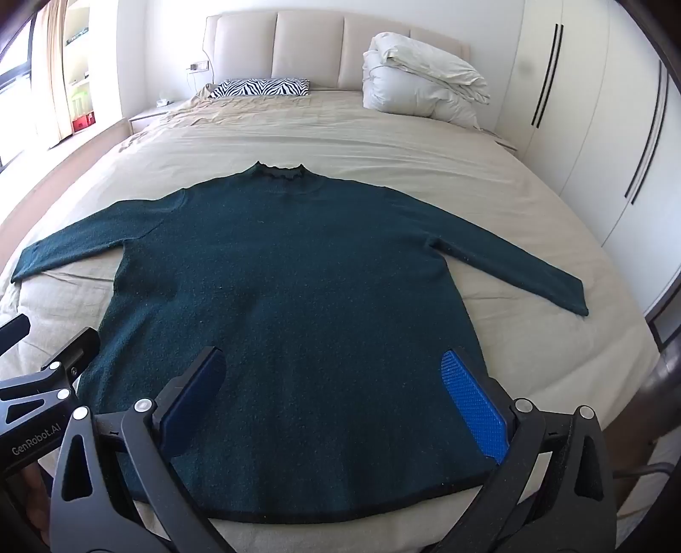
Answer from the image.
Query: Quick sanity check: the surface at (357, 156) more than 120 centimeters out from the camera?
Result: nope
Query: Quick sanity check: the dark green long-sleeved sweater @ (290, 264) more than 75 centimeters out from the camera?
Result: nope
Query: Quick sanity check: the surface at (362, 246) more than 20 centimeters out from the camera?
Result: yep
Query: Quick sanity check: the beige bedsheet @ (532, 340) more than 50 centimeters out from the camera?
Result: nope
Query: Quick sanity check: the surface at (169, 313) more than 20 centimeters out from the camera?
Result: yep
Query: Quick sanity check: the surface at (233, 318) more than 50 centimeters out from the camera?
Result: nope
